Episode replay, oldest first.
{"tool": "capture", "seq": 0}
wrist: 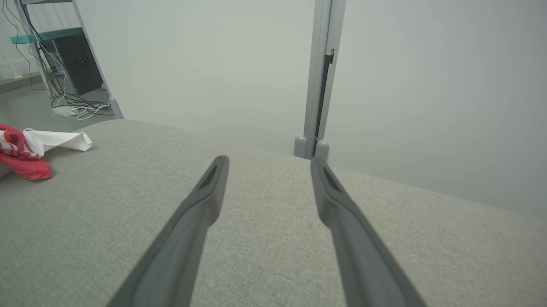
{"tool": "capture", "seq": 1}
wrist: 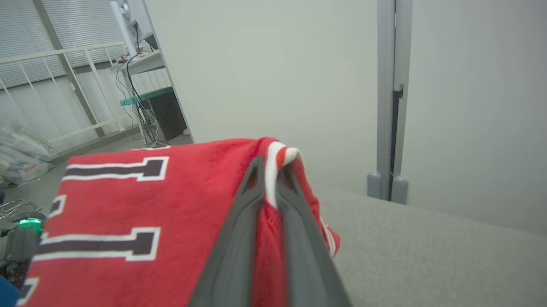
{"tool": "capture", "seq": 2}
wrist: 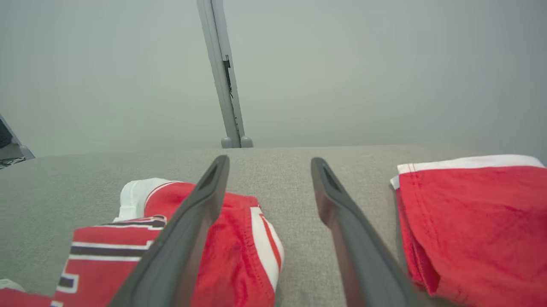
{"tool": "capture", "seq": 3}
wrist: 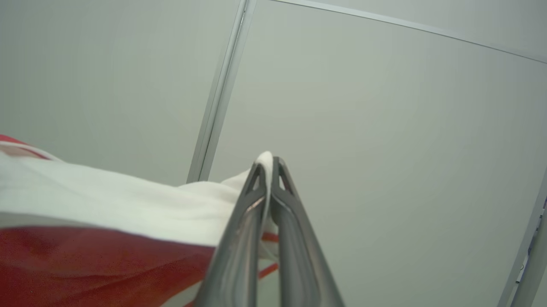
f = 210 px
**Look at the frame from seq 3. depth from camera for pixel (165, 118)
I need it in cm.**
69 centimetres

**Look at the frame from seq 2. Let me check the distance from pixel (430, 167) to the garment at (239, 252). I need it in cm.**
22 centimetres

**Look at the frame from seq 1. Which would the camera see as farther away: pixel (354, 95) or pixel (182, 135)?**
pixel (182, 135)

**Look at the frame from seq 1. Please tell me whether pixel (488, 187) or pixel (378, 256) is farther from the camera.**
pixel (488, 187)

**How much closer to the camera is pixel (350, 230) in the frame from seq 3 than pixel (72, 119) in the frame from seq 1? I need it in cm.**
165 centimetres

